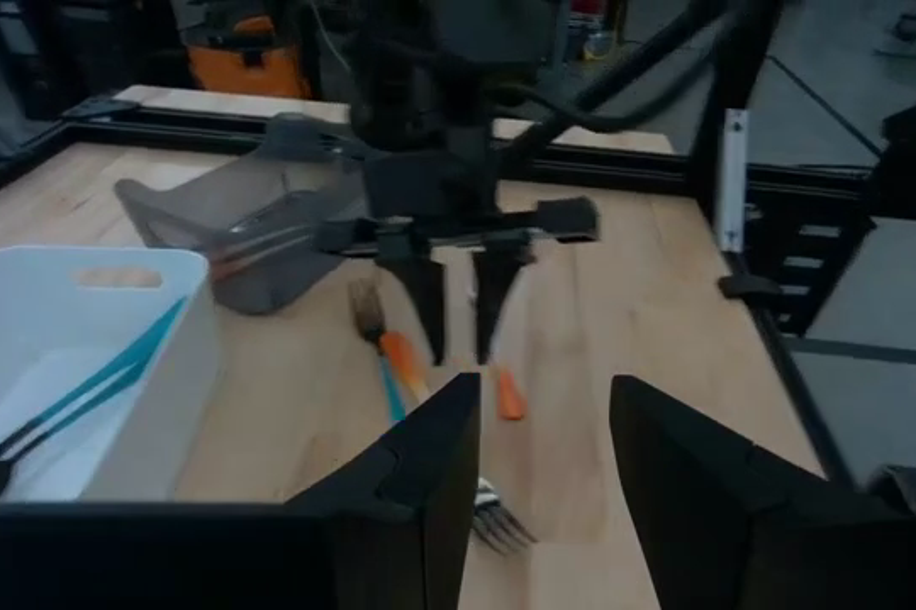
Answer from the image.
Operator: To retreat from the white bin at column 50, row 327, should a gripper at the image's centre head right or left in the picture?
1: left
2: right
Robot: 2
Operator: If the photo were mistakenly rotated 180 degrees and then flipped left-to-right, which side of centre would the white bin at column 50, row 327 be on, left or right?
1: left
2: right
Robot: 1
